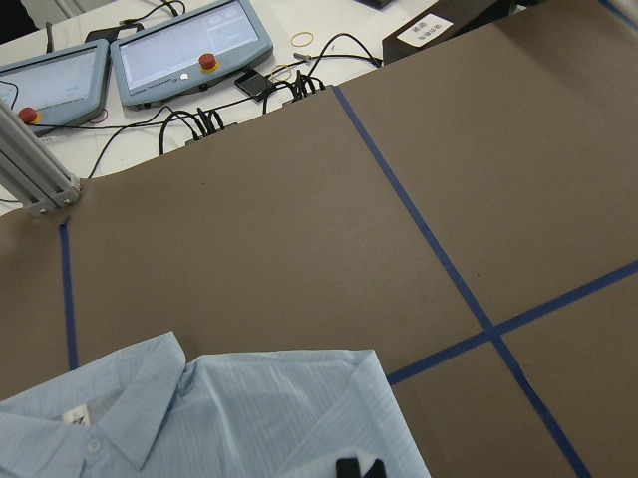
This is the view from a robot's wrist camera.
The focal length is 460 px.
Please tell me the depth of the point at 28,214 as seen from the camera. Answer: ~0.609 meters
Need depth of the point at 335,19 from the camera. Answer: ~0.912 meters
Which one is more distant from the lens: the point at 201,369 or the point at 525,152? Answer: the point at 525,152
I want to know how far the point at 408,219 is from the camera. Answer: ~0.511 meters
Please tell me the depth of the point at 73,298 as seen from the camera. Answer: ~0.527 meters
